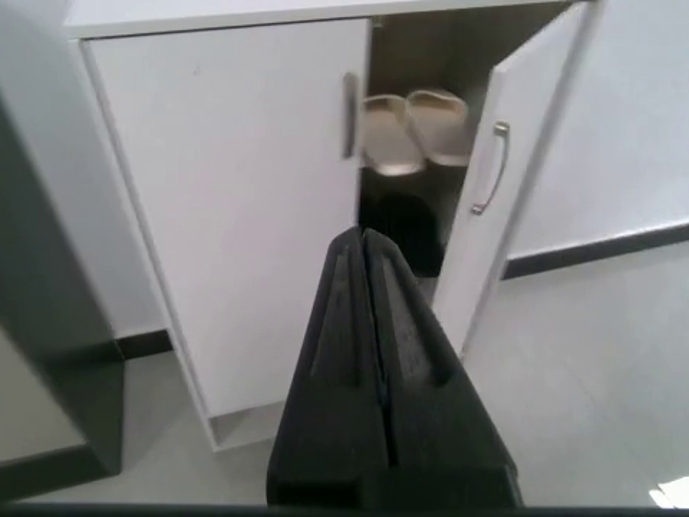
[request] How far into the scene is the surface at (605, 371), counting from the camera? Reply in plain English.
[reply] The camera sees the surface at (605, 371) at a depth of 105 centimeters.
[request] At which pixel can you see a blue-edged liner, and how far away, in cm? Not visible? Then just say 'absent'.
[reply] absent
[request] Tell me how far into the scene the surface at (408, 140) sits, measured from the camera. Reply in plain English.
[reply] Relative to the camera, the surface at (408, 140) sits at a depth of 62 centimeters.
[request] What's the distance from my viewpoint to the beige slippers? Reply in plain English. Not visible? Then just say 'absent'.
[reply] Relative to the camera, the beige slippers sits at a depth of 62 centimeters.
